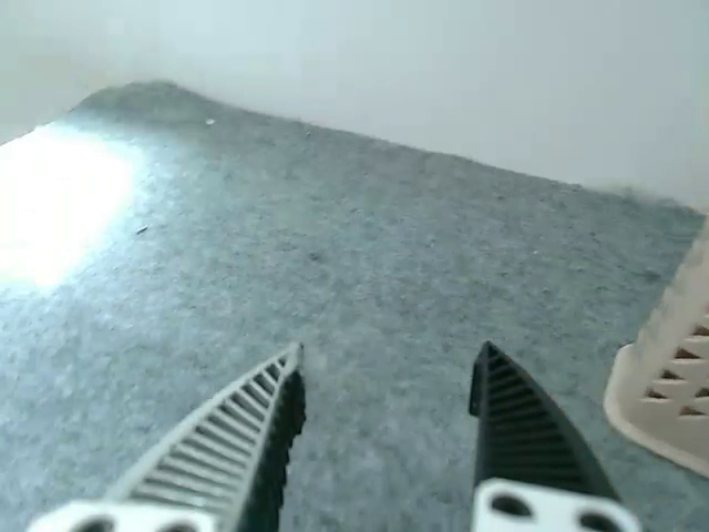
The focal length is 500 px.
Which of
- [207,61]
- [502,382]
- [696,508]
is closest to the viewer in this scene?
[502,382]

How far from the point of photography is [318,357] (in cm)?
25.6

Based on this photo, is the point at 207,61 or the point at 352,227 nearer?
the point at 352,227

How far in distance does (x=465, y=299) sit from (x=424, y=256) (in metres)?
0.040

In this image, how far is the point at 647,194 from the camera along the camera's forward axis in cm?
39.1

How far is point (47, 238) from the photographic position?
12.12 inches

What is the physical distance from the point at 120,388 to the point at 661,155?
0.387m

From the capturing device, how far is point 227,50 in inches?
17.79

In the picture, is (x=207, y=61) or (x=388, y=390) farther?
(x=207, y=61)

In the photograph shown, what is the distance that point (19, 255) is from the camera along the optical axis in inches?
11.75

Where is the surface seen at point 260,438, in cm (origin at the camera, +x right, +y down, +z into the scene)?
(-1.6, 3.2, 9.4)

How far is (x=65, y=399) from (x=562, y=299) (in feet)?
0.883

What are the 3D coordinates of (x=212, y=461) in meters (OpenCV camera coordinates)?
(-0.023, 0.034, 0.087)

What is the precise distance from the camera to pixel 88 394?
0.237 meters

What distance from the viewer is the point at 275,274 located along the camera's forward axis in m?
0.299

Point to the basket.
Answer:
[669, 377]

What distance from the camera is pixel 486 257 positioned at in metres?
0.319

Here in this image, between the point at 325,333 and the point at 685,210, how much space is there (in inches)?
11.49
